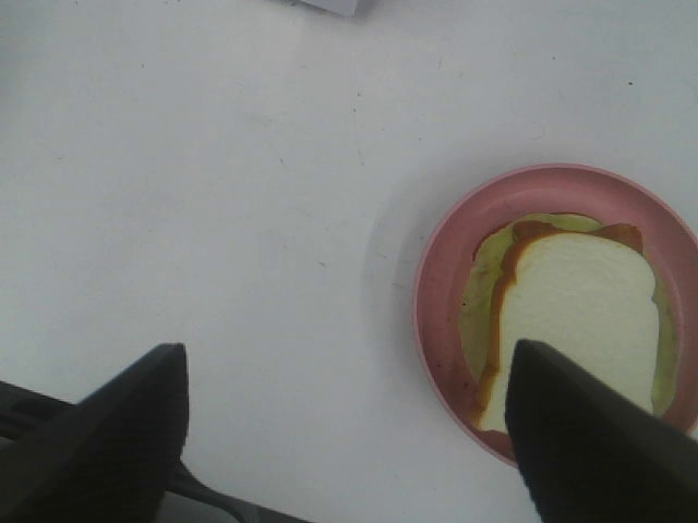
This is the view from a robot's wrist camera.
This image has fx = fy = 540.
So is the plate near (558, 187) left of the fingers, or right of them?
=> Right!
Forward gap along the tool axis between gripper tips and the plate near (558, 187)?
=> Still 0.274 m.
